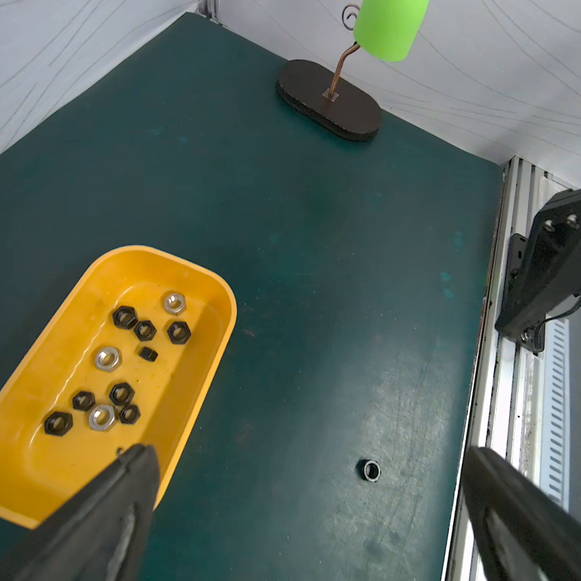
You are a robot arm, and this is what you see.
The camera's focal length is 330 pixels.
[request] For alignment with the storage box seen at (x=52, y=361), would you move the gripper left or right?
[reply] Left.
[request] If I'm looking through this camera, how far away is the storage box seen at (x=52, y=361), in cm?
[reply] About 32.6 centimetres.
